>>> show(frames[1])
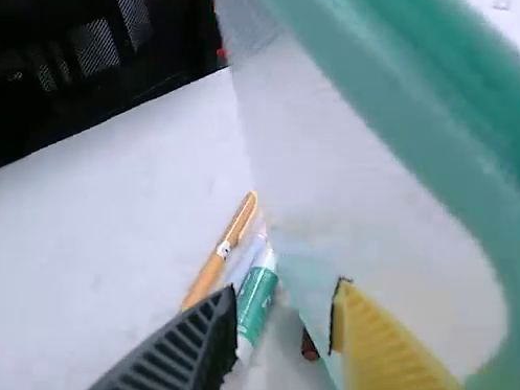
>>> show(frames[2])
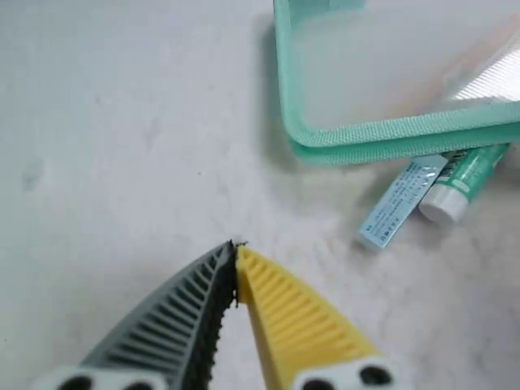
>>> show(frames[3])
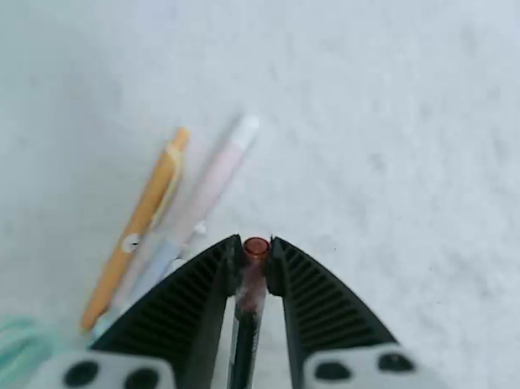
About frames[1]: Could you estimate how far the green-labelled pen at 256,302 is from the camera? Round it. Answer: 28 centimetres
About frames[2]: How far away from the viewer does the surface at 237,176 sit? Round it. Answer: 22 centimetres
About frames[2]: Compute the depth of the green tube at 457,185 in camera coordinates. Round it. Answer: 18 centimetres
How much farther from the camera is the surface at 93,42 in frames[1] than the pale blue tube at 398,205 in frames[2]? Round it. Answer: 41 centimetres
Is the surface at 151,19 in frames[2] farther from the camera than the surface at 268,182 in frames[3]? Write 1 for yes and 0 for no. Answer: 1
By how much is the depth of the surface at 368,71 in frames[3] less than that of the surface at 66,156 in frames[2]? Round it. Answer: 5 centimetres
